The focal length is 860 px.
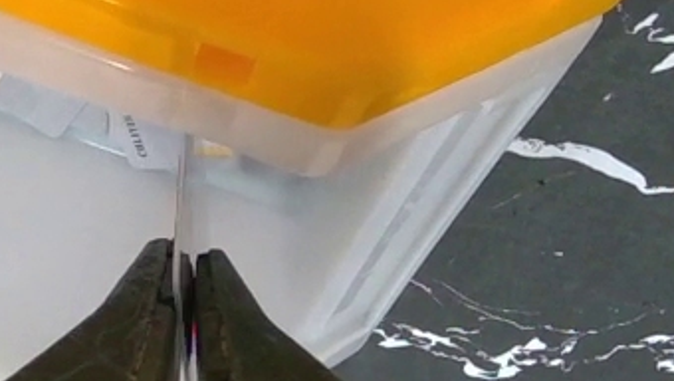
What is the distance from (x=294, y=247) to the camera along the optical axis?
0.22 metres

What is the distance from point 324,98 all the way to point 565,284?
0.16m

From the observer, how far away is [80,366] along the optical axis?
0.282 feet

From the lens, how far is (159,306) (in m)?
0.11

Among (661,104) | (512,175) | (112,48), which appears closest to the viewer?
(112,48)

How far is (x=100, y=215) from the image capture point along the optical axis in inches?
8.70

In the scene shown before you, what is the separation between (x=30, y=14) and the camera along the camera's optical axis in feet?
0.33

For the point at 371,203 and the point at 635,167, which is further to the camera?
the point at 635,167

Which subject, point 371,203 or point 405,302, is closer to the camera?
point 371,203

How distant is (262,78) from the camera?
0.10 metres

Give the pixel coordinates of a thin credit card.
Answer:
(181,197)

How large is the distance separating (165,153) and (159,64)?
12.6 cm

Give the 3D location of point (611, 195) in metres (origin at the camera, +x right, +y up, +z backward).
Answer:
(0.066, -0.001, -0.224)

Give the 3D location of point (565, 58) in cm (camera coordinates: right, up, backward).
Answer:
(3.8, 2.2, -15.1)

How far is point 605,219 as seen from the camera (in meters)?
0.23

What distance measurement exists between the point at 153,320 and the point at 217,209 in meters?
0.13

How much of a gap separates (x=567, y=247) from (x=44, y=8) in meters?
0.17

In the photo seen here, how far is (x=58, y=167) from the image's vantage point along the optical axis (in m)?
0.23
